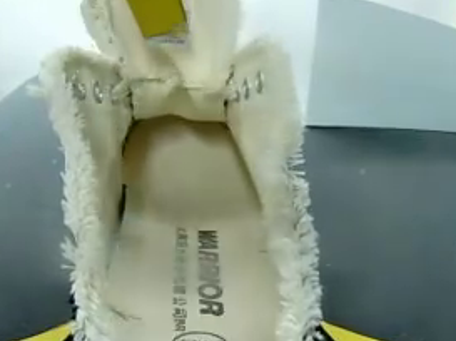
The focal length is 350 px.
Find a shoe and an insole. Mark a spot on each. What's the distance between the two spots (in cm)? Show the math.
Shoe: at (192, 239), depth: about 14.1 cm
Insole: at (192, 278), depth: about 12.6 cm
Gap in the image plane: about 1.3 cm
Depth gap = 14.1 - 12.6 = 1.5 cm
Total distance = sqrt(gap in the image plane^2 + depth gap^2) = sqrt(1.3^2 + 1.5^2) = 2.0 cm
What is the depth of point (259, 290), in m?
0.116
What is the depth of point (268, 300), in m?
0.112
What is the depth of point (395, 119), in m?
0.361
